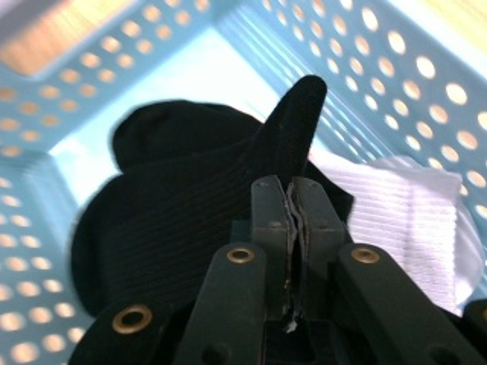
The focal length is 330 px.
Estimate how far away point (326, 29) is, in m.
0.163
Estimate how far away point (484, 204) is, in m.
0.146
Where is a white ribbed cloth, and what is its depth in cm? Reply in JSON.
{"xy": [410, 221], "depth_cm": 14.8}
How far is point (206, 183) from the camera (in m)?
0.171
